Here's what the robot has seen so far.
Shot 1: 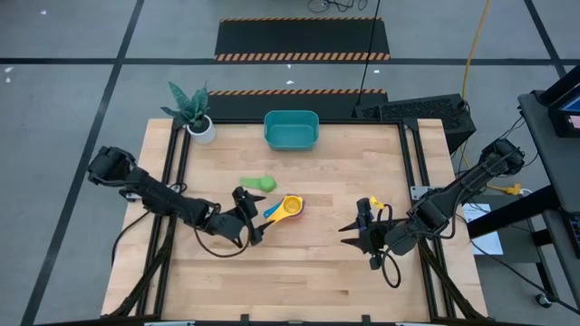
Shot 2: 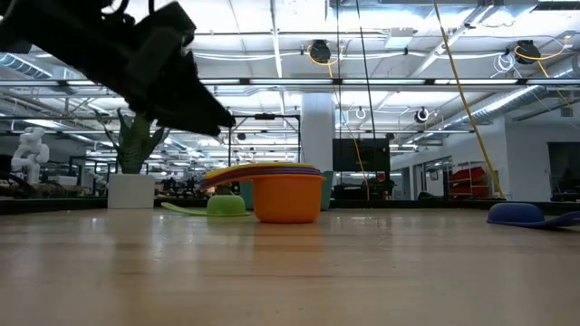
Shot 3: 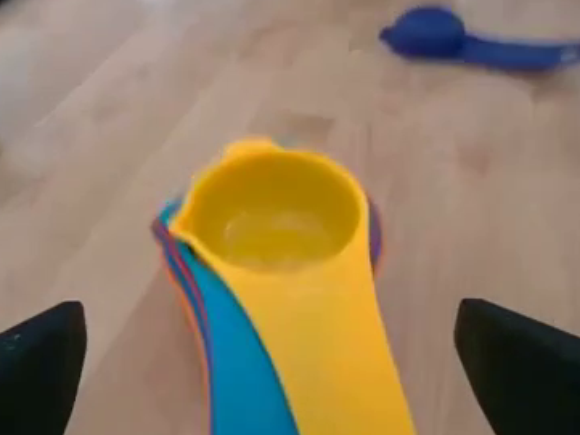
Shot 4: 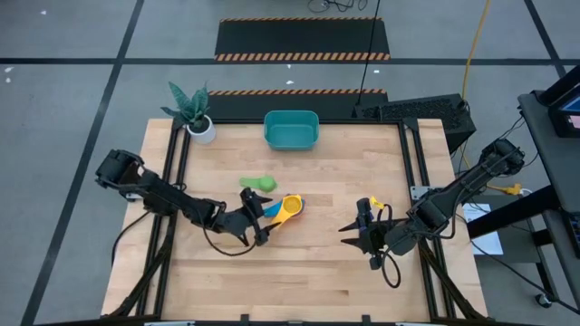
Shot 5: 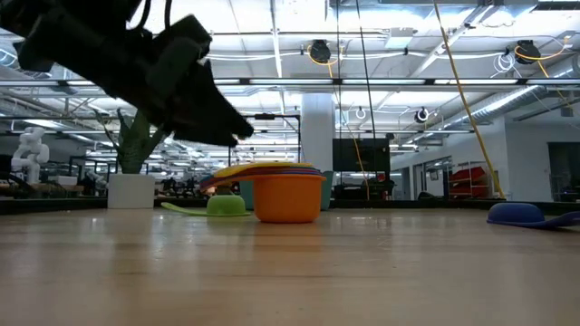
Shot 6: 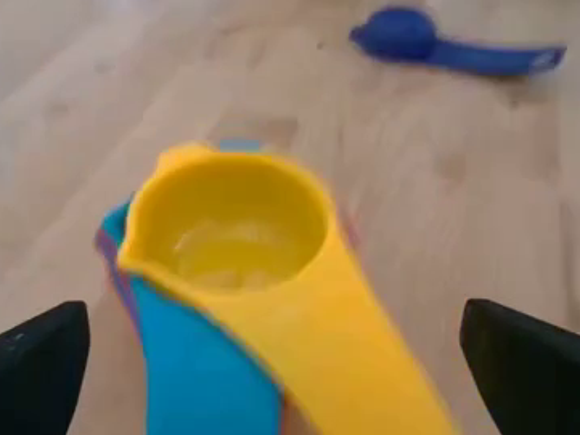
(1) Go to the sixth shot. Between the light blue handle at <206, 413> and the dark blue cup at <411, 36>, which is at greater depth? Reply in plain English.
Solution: In terms of distance to the camera, between the light blue handle at <206, 413> and the dark blue cup at <411, 36> the larger belongs to the dark blue cup.
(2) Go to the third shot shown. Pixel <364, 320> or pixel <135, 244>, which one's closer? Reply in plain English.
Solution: In the comparison between pixel <135, 244> and pixel <364, 320>, the closer to the camera is pixel <364, 320>.
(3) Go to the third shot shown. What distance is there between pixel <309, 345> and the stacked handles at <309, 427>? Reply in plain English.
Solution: The straight-line distance between pixel <309, 345> and the stacked handles at <309, 427> is 24 mm.
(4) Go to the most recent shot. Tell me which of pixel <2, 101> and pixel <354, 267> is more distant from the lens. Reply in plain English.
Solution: Given pixel <2, 101> and pixel <354, 267>, the farther one from the lens is pixel <2, 101>.
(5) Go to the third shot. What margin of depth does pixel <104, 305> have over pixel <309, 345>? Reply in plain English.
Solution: The distance from the camera to pixel <104, 305> minus the distance to pixel <309, 345> comes out to 78 mm.
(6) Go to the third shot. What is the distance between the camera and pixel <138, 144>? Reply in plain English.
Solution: The distance from the camera to pixel <138, 144> comes out to 320 mm.
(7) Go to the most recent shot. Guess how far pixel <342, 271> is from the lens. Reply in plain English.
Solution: The distance from the camera to pixel <342, 271> comes out to 151 mm.
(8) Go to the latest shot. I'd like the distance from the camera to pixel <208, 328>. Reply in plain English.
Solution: Pixel <208, 328> lies at roughly 139 mm from the camera.
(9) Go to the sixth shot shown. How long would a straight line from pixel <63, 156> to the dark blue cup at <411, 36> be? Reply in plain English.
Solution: A straight line from pixel <63, 156> to the dark blue cup at <411, 36> would be 232 mm long.
